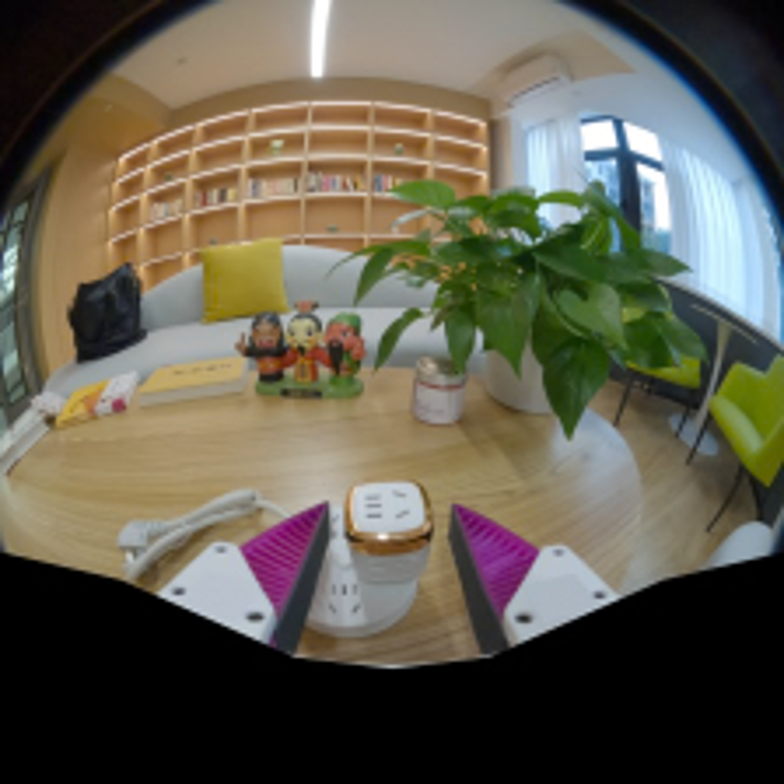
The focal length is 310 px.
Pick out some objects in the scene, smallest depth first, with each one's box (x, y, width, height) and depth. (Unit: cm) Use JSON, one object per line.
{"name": "green potted plant", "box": [343, 178, 364, 260], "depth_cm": 24.0}
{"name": "white candle jar", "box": [413, 357, 53, 67], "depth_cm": 37.1}
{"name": "colorful cartoon figurine", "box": [287, 301, 35, 84], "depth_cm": 43.2}
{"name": "colorful cartoon figurine", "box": [326, 312, 42, 84], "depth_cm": 43.3}
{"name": "colorful cartoon figurine", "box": [234, 312, 64, 73], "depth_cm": 43.4}
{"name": "yellow book", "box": [140, 357, 108, 49], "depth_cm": 45.2}
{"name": "gray sofa", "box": [46, 245, 402, 151], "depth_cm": 102.8}
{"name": "yellow pillow", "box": [200, 238, 90, 84], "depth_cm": 114.3}

